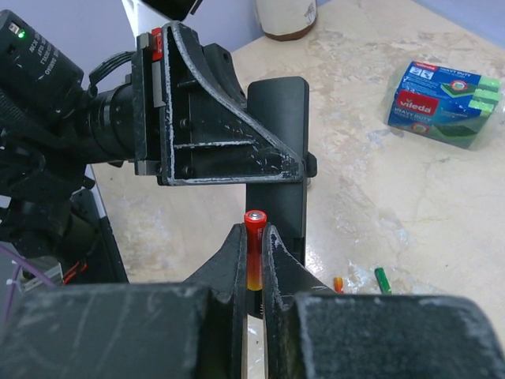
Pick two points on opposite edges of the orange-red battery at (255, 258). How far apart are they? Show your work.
True size ≈ 3.6 cm
Edge pixels: (255, 210), (255, 290)
Size in the image = 290 - 210 = 80 px
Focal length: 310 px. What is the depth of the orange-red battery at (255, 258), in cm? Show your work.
Depth = focal length × true size / size in the image = 310 × 3.6 / 80 = 13.9 cm
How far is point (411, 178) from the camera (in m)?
0.430
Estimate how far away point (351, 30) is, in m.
0.604
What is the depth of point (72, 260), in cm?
43.2
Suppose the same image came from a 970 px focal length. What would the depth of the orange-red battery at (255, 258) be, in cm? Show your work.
Depth = focal length × true size / size in the image = 970 × 3.6 / 80 = 43.6 cm
